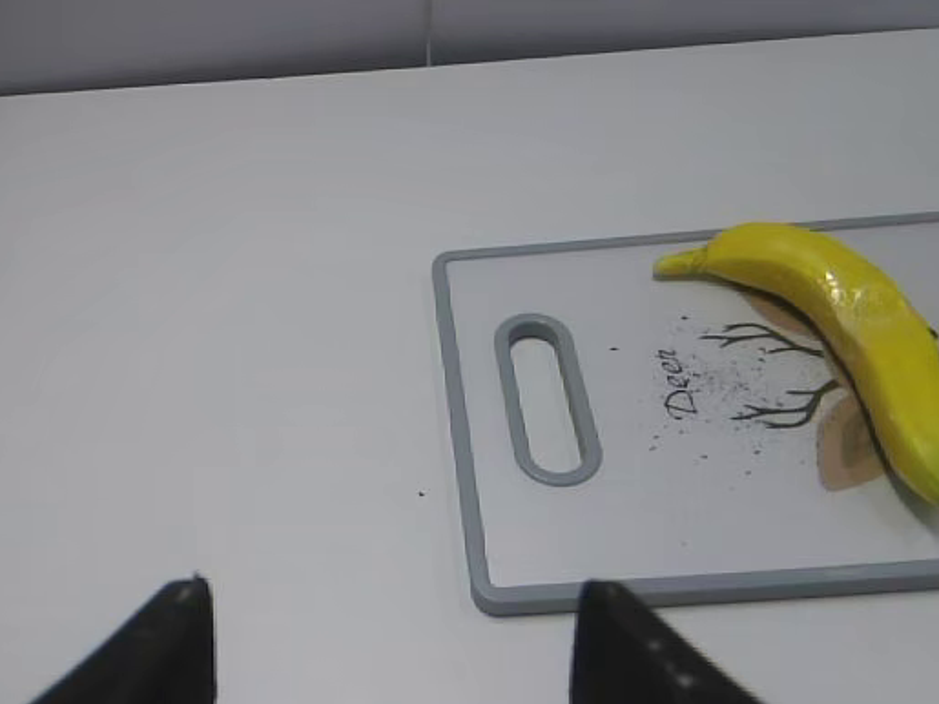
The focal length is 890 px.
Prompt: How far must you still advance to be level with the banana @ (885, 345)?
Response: 29.2 centimeters

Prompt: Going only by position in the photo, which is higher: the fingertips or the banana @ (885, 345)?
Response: the banana @ (885, 345)

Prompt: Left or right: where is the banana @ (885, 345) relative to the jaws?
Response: right

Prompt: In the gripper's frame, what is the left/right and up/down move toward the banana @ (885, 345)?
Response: 22.5 centimeters to the right, 4.2 centimeters down

